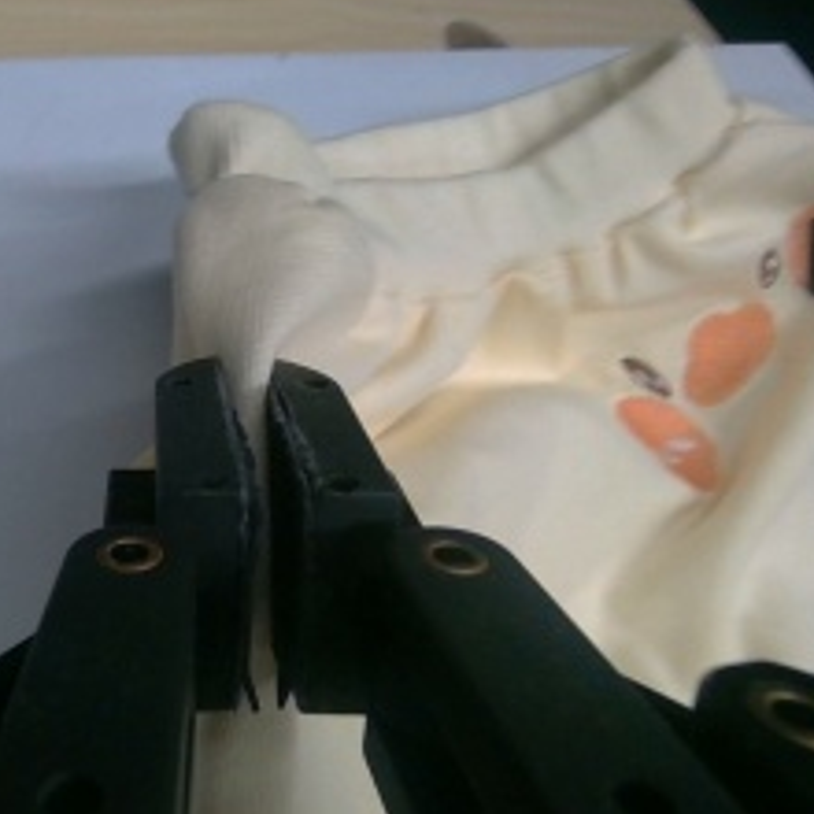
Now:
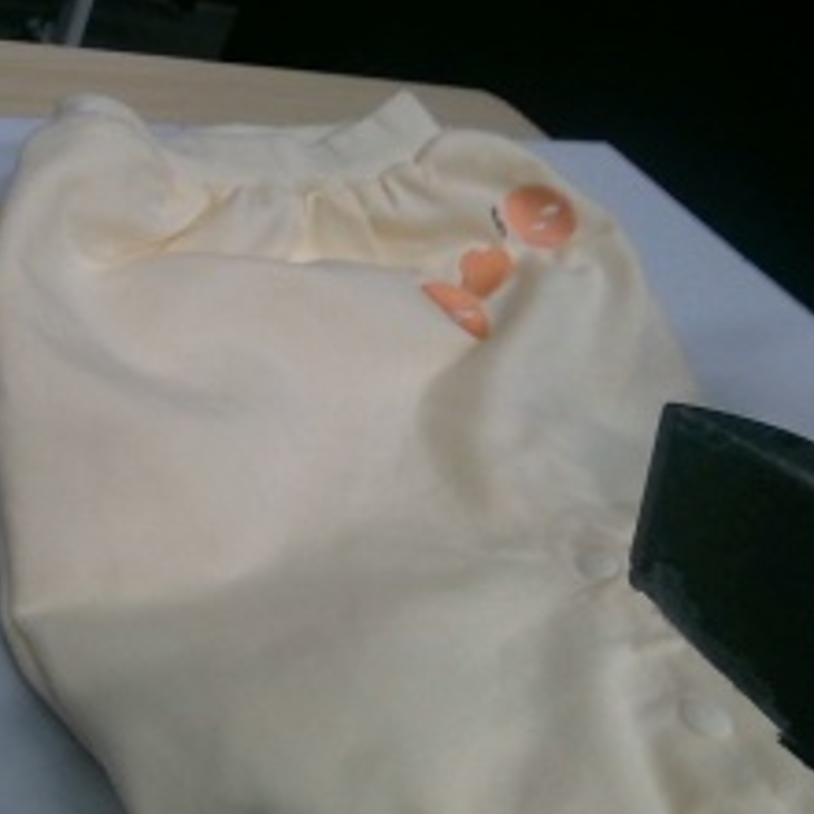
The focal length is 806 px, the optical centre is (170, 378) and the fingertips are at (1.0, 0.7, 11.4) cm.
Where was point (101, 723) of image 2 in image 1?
out of view
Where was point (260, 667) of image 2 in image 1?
out of view
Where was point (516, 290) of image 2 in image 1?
[772, 383]
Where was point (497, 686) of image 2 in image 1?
out of view
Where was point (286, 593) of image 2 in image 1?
out of view
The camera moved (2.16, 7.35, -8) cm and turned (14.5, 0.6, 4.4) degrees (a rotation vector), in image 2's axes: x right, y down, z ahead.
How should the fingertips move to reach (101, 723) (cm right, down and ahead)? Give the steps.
Match in image 1: out of view, so can't triangulate
Depth ~ 15.4 cm
Right of the camera = (x - centre x) * depth / focal length = (101 - 170) * 15.4 / 806 = -1.3 cm
Down from the camera = (y - centre y) * depth / focal length = (723 - 378) * 15.4 / 806 = 6.6 cm
From the fingertips = (right, down, depth) - fingertips = (-1.3, 6.6, 15.4) - (1.0, 0.7, 11.4) = (-2.3, 5.9, 4.0) cm
Would closing now pinch that exact spot? no
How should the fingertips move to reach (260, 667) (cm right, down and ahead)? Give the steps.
Match in image 1: out of view, so can't triangulate
Depth ~ 16.3 cm
Right of the camera = (x - centre x) * depth / focal length = (260 - 170) * 16.3 / 806 = 1.8 cm
Down from the camera = (y - centre y) * depth / focal length = (667 - 378) * 16.3 / 806 = 5.8 cm
From the fingertips = (right, down, depth) - fingertips = (1.8, 5.8, 16.3) - (1.0, 0.7, 11.4) = (0.8, 5.1, 4.9) cm
Would closing now pinch that exact spot? no
